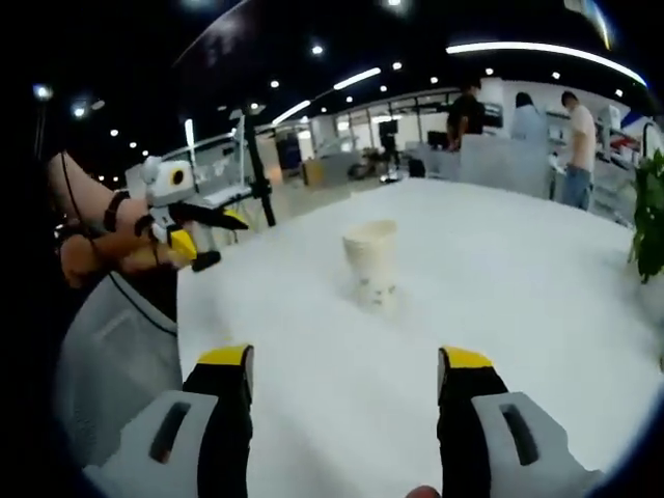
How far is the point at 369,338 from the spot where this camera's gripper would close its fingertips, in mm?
145

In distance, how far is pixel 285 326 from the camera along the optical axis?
30.3cm

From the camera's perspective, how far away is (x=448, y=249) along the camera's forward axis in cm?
42.1

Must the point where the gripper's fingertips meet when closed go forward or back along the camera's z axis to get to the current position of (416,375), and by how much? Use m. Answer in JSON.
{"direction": "forward", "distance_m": 0.073}

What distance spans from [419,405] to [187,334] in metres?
0.372

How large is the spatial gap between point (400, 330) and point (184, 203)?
1.249ft

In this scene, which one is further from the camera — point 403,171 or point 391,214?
point 403,171

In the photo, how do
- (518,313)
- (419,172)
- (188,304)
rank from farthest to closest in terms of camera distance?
(419,172) → (188,304) → (518,313)

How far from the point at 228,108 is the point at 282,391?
5.998 m

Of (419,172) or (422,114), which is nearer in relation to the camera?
(419,172)

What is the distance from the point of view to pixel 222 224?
0.300m

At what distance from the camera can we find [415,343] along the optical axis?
0.239 meters

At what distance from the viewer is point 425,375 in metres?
0.198

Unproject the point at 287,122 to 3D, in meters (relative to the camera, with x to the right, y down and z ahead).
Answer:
(-1.545, -3.634, 5.269)

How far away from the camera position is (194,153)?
492.3 centimetres

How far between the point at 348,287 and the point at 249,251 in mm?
352

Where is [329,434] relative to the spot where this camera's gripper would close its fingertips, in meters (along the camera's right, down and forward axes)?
(-0.024, 0.115, 0.027)

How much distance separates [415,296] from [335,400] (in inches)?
7.67

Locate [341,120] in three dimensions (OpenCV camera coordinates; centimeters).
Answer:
(-3.3, -363.4, 530.4)

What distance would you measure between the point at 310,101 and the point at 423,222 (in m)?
6.122

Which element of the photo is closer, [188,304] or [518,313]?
[518,313]

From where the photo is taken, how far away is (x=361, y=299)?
0.319m

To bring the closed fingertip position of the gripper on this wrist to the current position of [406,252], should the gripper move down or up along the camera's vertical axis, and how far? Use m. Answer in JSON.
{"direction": "up", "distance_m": 0.055}

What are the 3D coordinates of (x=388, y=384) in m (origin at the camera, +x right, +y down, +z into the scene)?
(0.048, 0.138, 0.198)

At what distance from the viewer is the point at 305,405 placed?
0.187 meters

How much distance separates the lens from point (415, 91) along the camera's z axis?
4.641 m

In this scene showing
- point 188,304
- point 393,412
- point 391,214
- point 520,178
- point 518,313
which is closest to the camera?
point 393,412
